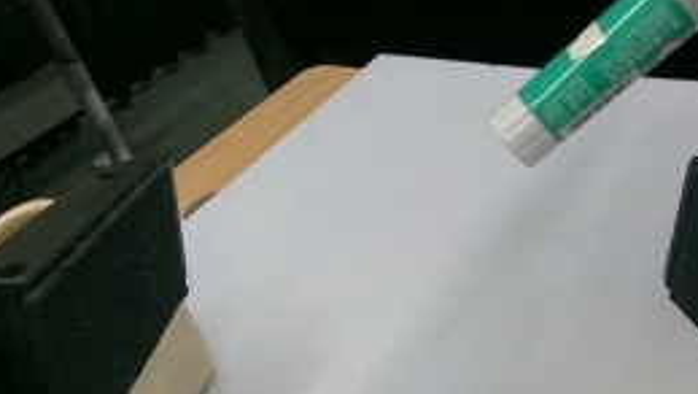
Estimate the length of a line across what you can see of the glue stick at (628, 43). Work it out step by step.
Actual size ≈ 2.3 cm
Edge pixels: (604, 16), (651, 69)
Apparent size = √((651 - 604)² + (69 - 16)²) = 71 px
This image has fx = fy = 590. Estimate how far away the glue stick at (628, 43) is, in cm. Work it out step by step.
Depth = focal length × actual size / apparent size = 590 × 2.3 / 71 = 19.1 cm
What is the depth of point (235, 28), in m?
2.666
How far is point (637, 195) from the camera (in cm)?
37.1
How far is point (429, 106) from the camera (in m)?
0.510
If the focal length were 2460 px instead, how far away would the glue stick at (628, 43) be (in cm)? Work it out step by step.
Depth = focal length × actual size / apparent size = 2460 × 2.3 / 71 = 79.7 cm
